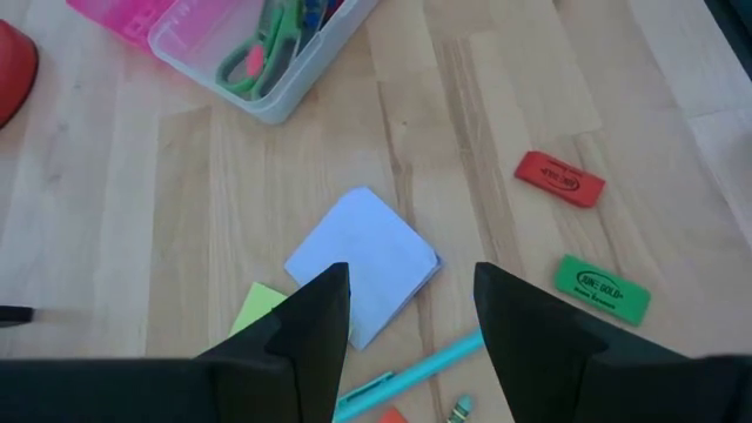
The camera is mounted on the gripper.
**Do I correct left or right to get aligned with the red block at (572, 183)?**
With the gripper as reference, the red block at (572, 183) sits to the right.

**What left/right and up/down correction puts the teal pen dead ahead of the jaws?**
The gripper is lined up with the teal pen once it moves 0.3 cm to the left and 10.7 cm down.

**What's the depth of the red block at (572, 183) in this frame?**
From the viewpoint of this photo, the red block at (572, 183) is 22.9 cm away.

**Side offset from my fingertips to the green block at (591, 283)?**
With respect to the gripper tips, the lateral displacement of the green block at (591, 283) is 10.8 cm to the right.

**Distance the end effector must still advance to draw level with the teal pen?**
Projected onto the approach axis, the distance from the fingertips to the teal pen comes to 7.2 cm.

**How far is it, along the gripper's heading, from the fingertips to the green block at (591, 283)?**
Counting only the direction the gripper points, the green block at (591, 283) is ahead of the jaw tips by 8.8 cm.

**Where is the green block at (591, 283) vertically relative to where my hand is pointing, in the wrist camera image?**
In the gripper's own frame, the green block at (591, 283)'s up/down displacement from the approach line is 5.2 cm down.

